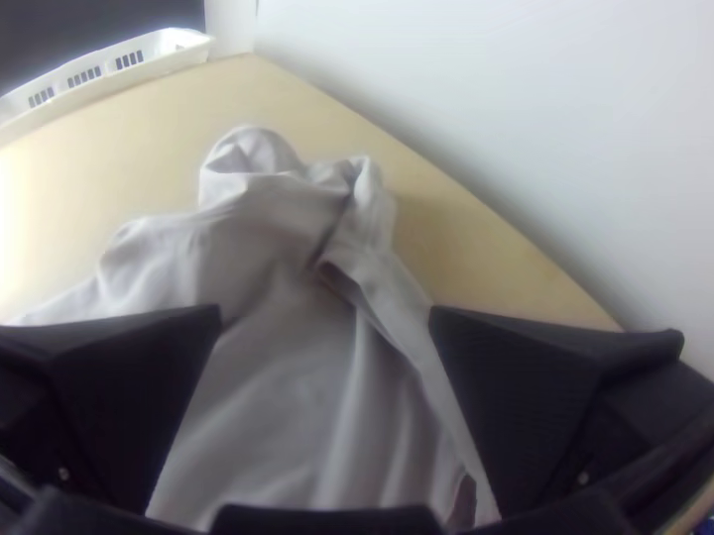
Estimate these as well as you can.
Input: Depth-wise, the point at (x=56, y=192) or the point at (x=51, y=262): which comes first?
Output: The point at (x=51, y=262).
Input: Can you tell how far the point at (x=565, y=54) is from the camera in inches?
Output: Approximately 12.2 inches.
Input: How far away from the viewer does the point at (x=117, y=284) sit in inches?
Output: Approximately 7.2 inches.
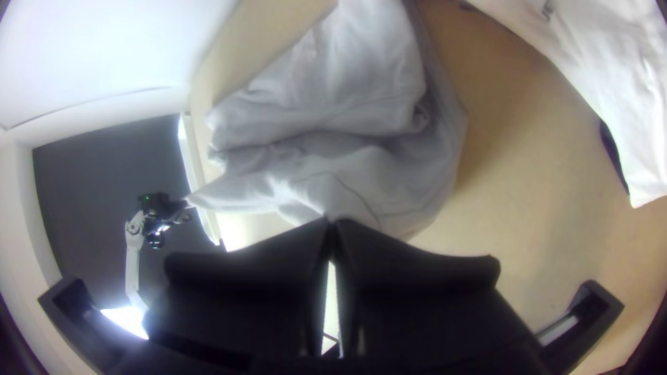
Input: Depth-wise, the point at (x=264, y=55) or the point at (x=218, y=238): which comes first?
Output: The point at (x=264, y=55).
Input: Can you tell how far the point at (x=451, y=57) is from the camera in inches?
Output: Approximately 7.1 inches.
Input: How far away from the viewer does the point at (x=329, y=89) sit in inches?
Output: Approximately 9.5 inches.
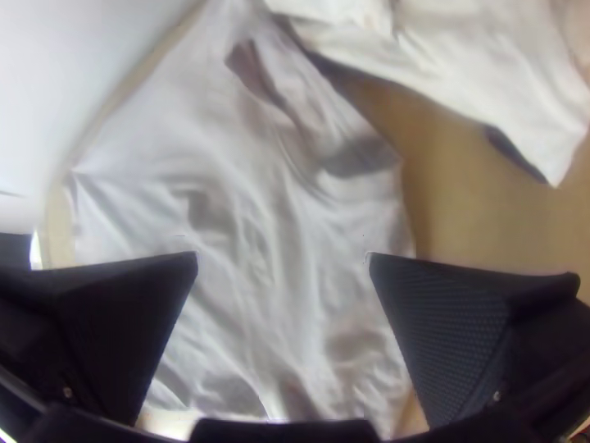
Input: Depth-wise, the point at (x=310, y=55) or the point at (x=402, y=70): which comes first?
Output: The point at (x=402, y=70).
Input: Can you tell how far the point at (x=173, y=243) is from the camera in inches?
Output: Approximately 12.6 inches.
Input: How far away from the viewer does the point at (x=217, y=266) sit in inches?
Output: Approximately 11.5 inches.
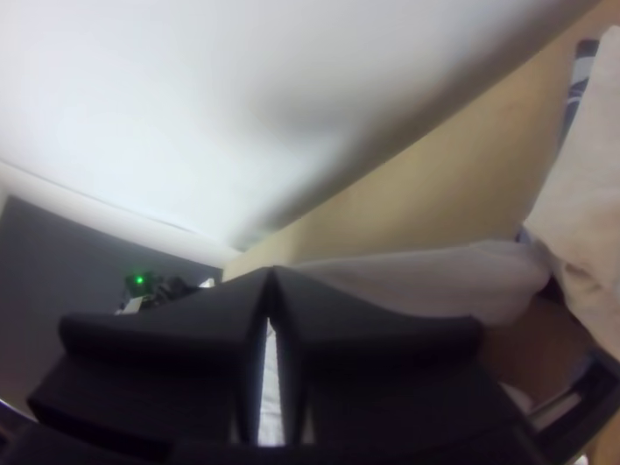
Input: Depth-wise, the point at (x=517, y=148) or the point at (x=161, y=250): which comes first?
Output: The point at (x=517, y=148).
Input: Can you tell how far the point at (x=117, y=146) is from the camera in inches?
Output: Approximately 28.3 inches.
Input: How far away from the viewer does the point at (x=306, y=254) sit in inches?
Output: Approximately 21.3 inches.
